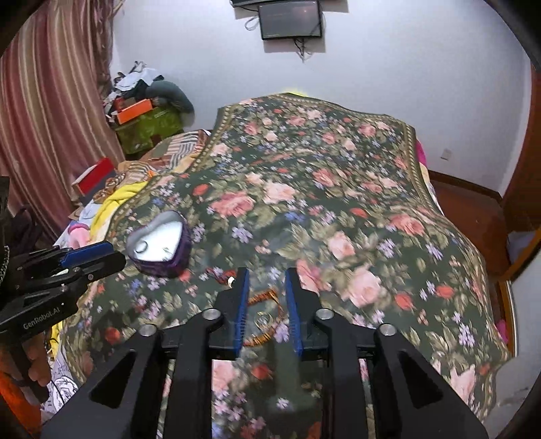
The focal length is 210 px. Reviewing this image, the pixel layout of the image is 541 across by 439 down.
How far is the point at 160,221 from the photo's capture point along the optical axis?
0.966 feet

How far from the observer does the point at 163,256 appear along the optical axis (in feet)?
0.81

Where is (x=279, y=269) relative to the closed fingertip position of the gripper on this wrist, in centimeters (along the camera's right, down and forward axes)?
(1.8, 1.9, 11.7)

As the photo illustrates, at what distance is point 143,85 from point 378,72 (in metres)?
1.64

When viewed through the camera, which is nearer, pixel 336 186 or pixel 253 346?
pixel 253 346

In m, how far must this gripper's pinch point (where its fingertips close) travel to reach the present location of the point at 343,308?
0.10

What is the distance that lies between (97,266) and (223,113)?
2.260 feet

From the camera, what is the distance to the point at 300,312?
3.22 inches

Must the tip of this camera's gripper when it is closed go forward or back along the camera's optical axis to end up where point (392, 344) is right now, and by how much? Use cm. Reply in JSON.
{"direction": "back", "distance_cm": 7.4}

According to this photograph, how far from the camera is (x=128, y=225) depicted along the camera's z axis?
12.65 inches

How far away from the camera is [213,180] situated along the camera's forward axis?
365 mm

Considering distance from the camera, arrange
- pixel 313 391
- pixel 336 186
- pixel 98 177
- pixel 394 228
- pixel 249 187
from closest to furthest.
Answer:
pixel 313 391 → pixel 394 228 → pixel 249 187 → pixel 336 186 → pixel 98 177

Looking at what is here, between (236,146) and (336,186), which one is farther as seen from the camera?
(236,146)

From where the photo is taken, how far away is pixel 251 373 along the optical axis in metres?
0.16

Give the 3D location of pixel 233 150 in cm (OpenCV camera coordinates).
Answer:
(-8.8, -21.2, 58.1)

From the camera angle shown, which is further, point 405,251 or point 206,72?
point 206,72

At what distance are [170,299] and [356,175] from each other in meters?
0.50

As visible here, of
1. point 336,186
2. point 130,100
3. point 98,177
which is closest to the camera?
point 336,186

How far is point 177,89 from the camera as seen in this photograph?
1.29 metres

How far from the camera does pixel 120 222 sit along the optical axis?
0.33 metres

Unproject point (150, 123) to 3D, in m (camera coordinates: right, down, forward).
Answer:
(-0.850, -0.753, 1.279)

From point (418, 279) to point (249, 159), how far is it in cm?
51.8

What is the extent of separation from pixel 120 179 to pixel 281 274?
0.94 m

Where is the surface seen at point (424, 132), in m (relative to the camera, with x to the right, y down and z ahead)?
(1.170, -0.662, 1.077)

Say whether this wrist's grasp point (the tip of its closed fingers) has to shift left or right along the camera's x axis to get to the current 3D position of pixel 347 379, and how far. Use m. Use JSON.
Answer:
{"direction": "right", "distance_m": 0.024}

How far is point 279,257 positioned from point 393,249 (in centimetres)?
13.6

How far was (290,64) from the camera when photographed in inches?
43.01
